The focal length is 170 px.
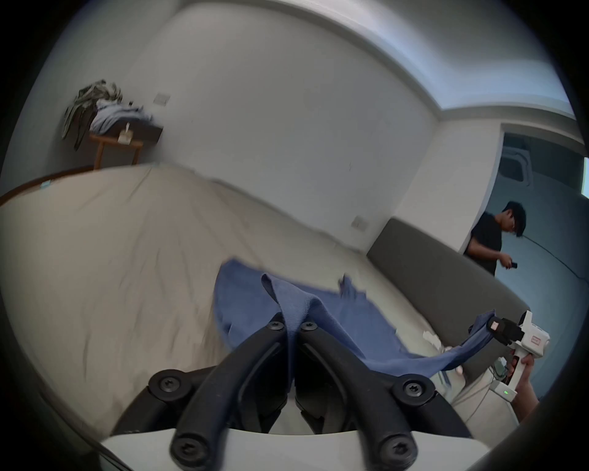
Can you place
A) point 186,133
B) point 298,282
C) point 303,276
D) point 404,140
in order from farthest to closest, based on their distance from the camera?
point 404,140, point 186,133, point 303,276, point 298,282

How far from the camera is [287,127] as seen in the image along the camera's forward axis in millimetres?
1212

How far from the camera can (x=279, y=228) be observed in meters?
1.038

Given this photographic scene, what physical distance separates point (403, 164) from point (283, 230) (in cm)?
139.4

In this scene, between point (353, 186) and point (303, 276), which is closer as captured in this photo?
point (303, 276)

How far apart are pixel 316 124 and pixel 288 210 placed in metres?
0.765

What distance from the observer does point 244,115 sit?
1.131 metres

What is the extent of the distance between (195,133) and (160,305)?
1.421m

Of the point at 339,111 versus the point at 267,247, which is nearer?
the point at 267,247

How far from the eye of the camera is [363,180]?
144.7 cm

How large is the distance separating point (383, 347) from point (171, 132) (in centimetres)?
194.5

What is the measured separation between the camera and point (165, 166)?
94.9 centimetres

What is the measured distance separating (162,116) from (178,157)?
453mm

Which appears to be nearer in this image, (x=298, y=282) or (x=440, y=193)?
(x=298, y=282)

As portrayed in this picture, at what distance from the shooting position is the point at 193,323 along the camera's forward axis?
263mm

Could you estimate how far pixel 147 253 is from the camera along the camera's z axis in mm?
329

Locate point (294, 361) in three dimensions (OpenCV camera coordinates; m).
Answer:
(0.000, 0.070, 0.082)

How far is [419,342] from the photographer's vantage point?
58.1cm

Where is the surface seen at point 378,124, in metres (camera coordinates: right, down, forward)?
(0.760, -1.020, 1.258)

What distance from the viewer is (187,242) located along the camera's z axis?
45.7cm

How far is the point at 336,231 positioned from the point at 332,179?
478mm

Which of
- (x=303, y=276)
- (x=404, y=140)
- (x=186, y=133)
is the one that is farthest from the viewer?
(x=404, y=140)

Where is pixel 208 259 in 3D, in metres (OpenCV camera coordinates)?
(-0.243, 0.065, 0.450)
